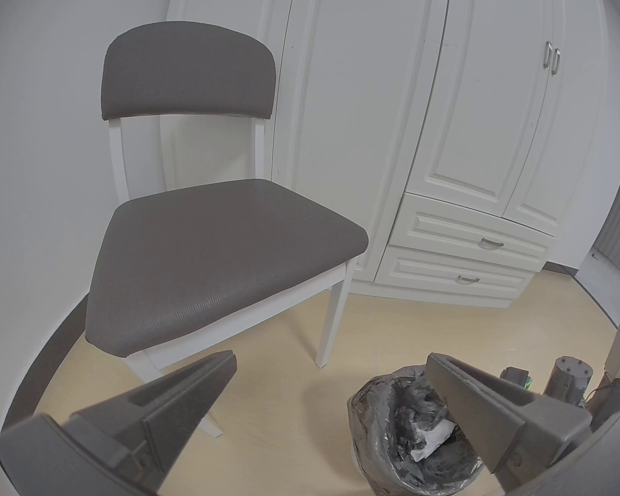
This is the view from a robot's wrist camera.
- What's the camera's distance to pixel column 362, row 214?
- Approx. 64.1 cm
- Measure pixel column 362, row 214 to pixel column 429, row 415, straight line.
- Approx. 54.8 cm
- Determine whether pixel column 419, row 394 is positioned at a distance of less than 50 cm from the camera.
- Yes
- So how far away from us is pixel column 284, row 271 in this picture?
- Approx. 23.2 cm
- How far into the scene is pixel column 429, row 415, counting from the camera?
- Approx. 26.5 cm
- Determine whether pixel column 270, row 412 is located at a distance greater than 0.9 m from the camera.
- No
